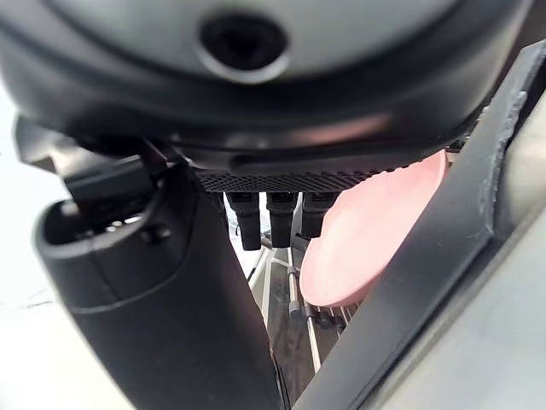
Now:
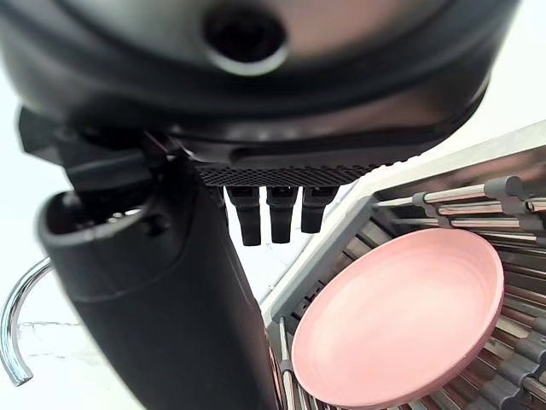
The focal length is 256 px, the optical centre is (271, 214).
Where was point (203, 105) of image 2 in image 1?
on the gripper
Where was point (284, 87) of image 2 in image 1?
on the gripper
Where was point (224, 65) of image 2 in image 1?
moved
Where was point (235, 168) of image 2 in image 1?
on the gripper
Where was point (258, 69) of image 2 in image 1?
moved
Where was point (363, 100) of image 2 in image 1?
on the gripper
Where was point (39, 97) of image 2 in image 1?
on the gripper
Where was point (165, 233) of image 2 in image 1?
on the gripper
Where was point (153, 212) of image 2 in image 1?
on the gripper
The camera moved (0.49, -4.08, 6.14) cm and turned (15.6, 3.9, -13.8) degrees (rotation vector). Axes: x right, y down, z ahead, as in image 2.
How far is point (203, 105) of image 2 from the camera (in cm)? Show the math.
Same point in image 1: it moves with the camera, so can't triangulate
Estimated depth ≈ 4.8 cm
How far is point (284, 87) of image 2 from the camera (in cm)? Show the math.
Same point in image 1: it moves with the camera, so can't triangulate
Estimated depth ≈ 4.7 cm
